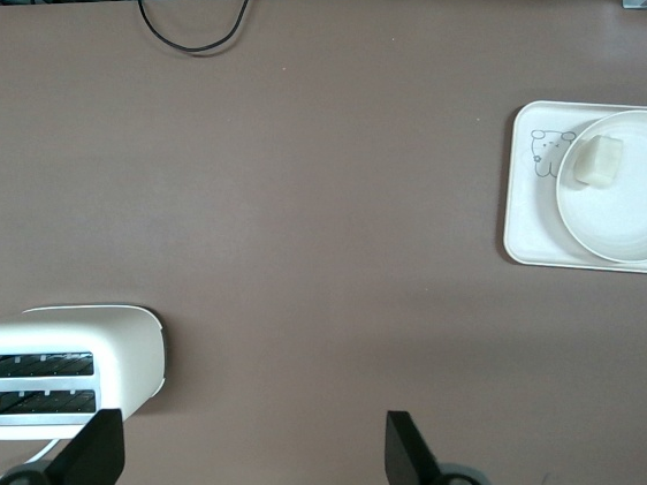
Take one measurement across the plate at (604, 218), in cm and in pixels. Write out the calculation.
True size ≈ 18.6 cm
Edges: (601, 119), (601, 257)
Apparent size = 257 − 119 = 138 px
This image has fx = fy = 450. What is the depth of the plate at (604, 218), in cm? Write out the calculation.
Distance = focal length × true size ÷ apparent size = 450 × 18.6 ÷ 138 = 60.7 cm
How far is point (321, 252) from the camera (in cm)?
62.5
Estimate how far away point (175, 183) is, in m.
0.629
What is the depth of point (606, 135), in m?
0.603
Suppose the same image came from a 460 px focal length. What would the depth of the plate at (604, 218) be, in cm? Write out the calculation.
Distance = focal length × true size ÷ apparent size = 460 × 18.6 ÷ 138 = 62.0 cm
